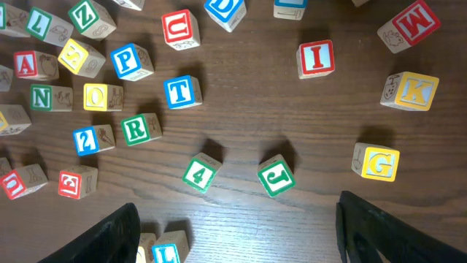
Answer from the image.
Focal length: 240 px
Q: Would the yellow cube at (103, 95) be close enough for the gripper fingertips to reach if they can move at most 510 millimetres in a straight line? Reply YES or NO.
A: YES.
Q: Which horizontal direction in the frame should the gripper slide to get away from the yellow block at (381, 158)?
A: left
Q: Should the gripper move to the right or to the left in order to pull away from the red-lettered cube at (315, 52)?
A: left
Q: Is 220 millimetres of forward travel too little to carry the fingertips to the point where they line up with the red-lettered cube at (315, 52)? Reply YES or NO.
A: NO.
